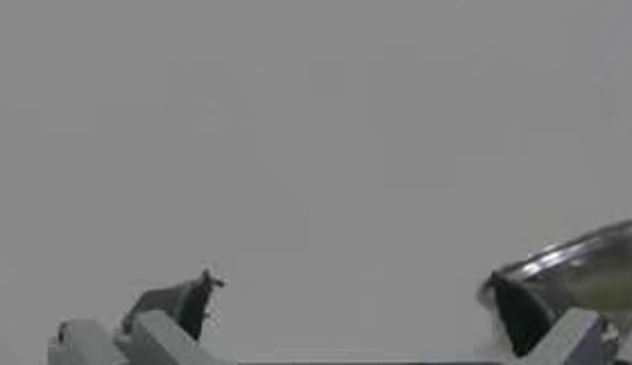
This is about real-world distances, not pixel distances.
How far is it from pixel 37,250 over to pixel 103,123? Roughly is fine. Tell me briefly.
Best guess: 13 centimeters.

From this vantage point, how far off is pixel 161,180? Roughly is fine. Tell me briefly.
I'd estimate 70 centimeters.

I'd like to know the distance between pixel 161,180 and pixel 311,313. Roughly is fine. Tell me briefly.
Looks like 19 centimeters.

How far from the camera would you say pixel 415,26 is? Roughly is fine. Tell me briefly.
Roughly 73 centimeters from the viewpoint.

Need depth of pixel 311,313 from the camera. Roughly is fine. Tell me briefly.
It's roughly 72 centimeters from the lens.

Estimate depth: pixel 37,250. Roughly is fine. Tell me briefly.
69 centimeters.

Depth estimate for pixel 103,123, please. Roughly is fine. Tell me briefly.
Looks like 69 centimeters.

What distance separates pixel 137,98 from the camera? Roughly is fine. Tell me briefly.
Roughly 70 centimeters from the viewpoint.

